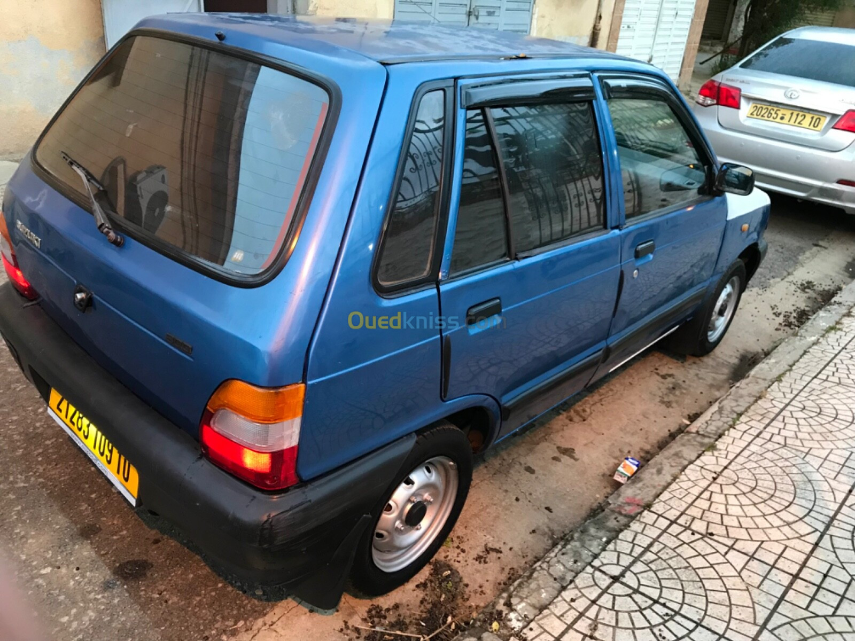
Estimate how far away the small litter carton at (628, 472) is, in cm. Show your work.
Endpoints: (635, 459), (616, 481)
Actual size ≈ 14.6 cm
Size in pixels = √((635 − 616)² + (481 − 459)²) = 29 px
Focal length ≈ 680 px
Depth = focal length × actual size / size in pixels = 680 × 14.6 / 29 = 342.3 cm
